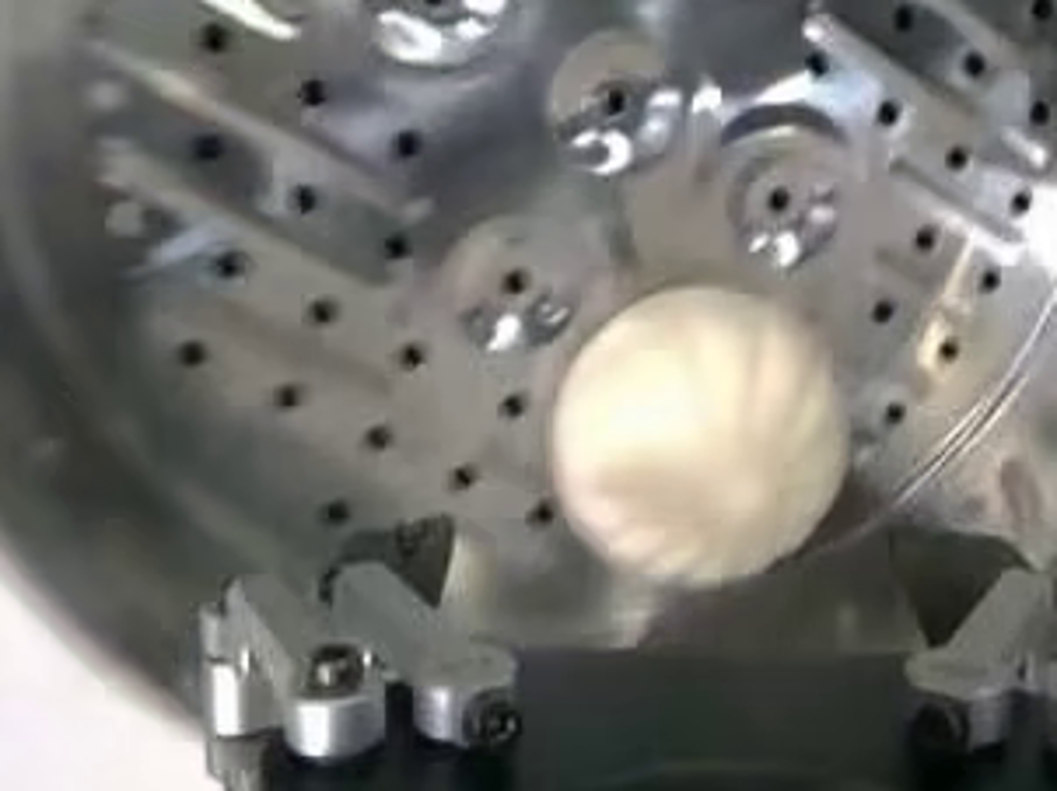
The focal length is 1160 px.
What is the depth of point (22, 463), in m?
0.216
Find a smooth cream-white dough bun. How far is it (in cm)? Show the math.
Location: (698, 407)
Edge pixels: (701, 288), (701, 586)
Apparent size = 586 - 288 = 298 px
True size: about 7.2 cm
Distance from the camera = focal length * true size / apparent size = 1160 * 7.2 / 298 = 28.0 cm
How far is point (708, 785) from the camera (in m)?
0.143
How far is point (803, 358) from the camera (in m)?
0.280
